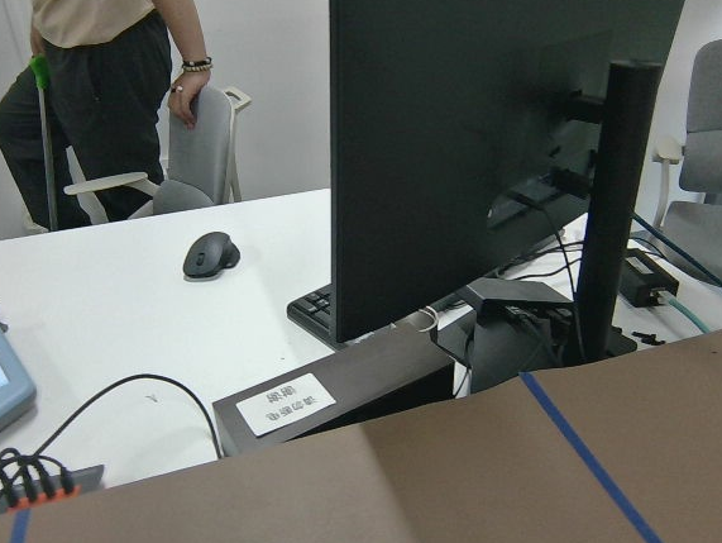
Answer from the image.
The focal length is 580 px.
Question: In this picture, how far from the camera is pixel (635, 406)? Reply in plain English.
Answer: Close to 18.7 inches.

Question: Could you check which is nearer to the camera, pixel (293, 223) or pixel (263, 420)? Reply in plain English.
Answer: The closer one is pixel (263, 420).

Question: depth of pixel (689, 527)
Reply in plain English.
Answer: Around 15.1 inches.

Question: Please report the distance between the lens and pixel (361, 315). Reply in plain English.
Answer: I'd say 19.6 inches.

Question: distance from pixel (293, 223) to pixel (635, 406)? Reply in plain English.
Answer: Just about 25.5 inches.

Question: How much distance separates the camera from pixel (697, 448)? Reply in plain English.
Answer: Roughly 17.3 inches.

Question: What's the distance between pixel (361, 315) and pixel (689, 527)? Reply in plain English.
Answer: Close to 10.8 inches.

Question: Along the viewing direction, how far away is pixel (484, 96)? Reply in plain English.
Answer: Approximately 18.6 inches.

